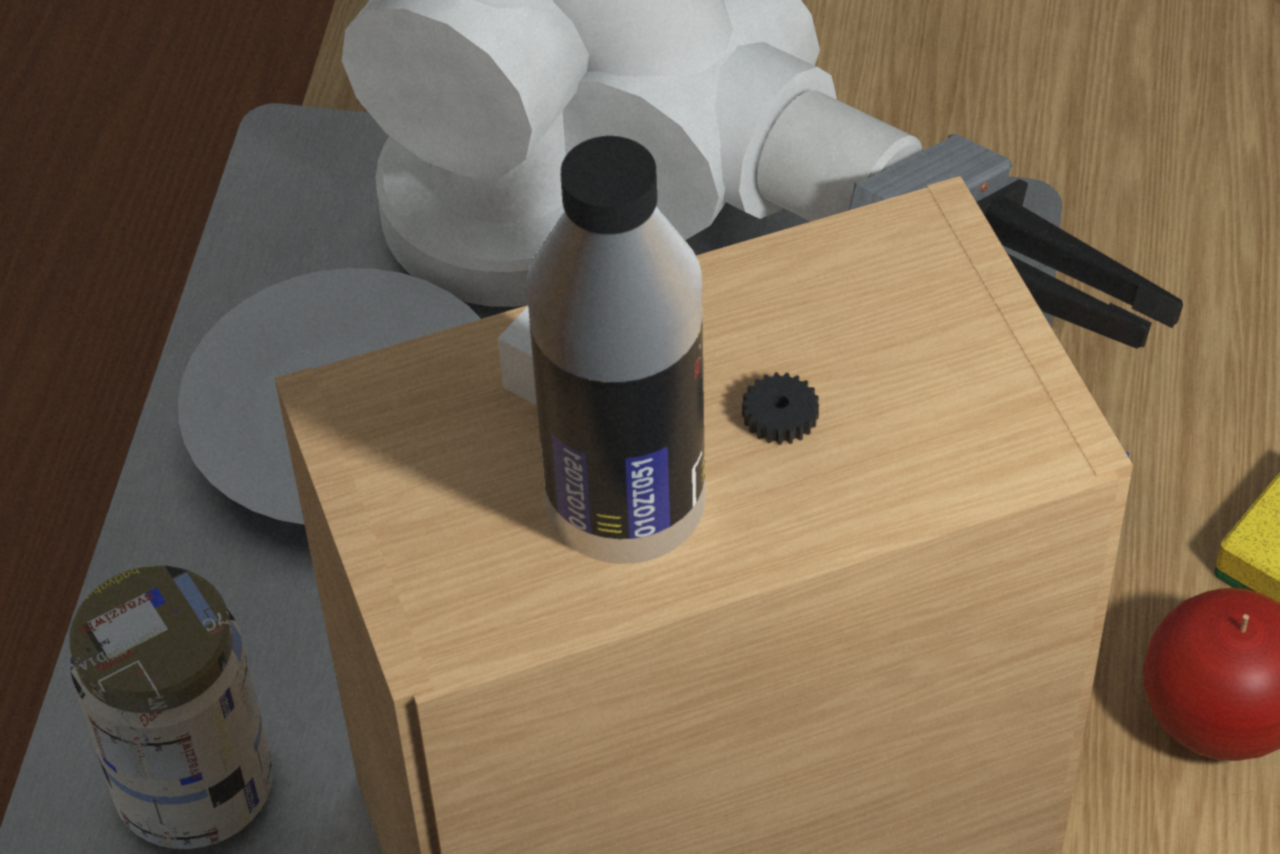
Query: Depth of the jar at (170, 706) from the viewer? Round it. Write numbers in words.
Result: one hundred seventeen centimetres
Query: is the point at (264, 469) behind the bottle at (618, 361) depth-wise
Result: yes
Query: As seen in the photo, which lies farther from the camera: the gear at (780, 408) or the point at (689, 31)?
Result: the point at (689, 31)
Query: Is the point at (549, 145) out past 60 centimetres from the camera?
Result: yes
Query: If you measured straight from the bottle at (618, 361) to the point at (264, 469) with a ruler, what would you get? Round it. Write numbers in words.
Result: fifty-one centimetres
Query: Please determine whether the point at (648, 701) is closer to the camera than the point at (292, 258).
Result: yes
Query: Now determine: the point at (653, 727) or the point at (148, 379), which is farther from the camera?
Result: the point at (148, 379)
